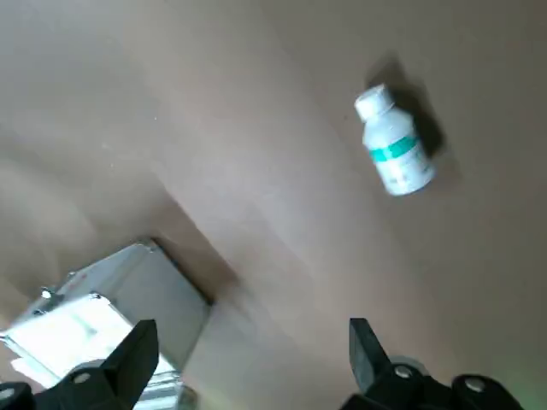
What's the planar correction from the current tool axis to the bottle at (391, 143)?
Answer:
Right: 0.114 meters; up: 0.095 meters
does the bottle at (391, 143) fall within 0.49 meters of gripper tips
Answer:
Yes
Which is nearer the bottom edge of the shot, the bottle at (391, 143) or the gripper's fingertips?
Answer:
The gripper's fingertips
